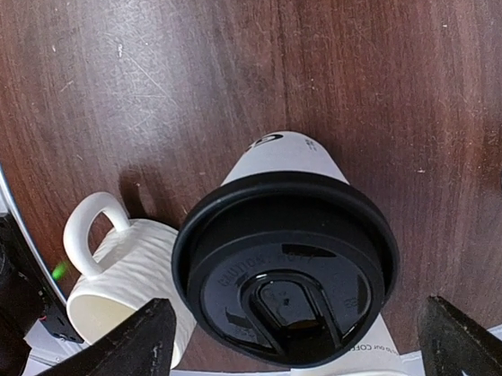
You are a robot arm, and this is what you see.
(1) As the gripper's camera sees it, which way, up or down, to aim at the black lid at pixel (x=284, y=261)? Answer in JSON.
Solution: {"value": "up"}
(2) Left or right of the gripper: the cup at pixel (x=127, y=273)? Answer in JSON.
Solution: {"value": "left"}
(3) Compute the depth of the cup at pixel (x=127, y=273) in camera coordinates. Report lengths in cm. No need to be exact. Answer in JSON.
Solution: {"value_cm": 17}
